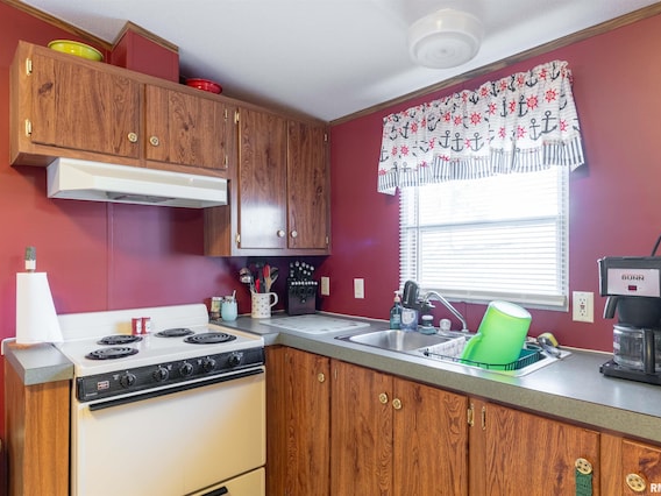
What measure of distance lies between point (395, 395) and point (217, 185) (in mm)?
1357

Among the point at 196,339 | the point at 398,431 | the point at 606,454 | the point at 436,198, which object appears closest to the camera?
the point at 606,454

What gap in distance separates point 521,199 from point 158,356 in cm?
179

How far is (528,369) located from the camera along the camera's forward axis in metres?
1.43

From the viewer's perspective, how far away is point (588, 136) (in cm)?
172

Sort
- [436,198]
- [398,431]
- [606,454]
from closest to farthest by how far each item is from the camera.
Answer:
1. [606,454]
2. [398,431]
3. [436,198]

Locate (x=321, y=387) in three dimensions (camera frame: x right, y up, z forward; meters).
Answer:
(-0.04, -0.66, 1.91)

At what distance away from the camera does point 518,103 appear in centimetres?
184

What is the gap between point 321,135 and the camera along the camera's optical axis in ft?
9.16

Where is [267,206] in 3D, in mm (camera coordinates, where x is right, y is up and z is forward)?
(-384, 249, 2425)

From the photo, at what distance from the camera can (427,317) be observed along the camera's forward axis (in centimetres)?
216

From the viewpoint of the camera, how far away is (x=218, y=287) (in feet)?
8.43

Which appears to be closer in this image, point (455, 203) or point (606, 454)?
point (606, 454)

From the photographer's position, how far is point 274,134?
247cm

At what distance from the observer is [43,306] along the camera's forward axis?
173 centimetres

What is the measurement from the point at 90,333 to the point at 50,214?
630mm

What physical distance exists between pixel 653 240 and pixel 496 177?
697 millimetres

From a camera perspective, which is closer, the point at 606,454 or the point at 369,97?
the point at 606,454

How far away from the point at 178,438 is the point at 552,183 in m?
1.99

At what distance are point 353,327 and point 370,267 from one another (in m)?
0.47

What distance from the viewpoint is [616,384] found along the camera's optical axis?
4.19 ft

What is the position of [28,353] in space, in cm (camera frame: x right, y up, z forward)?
(-125, -43, 162)
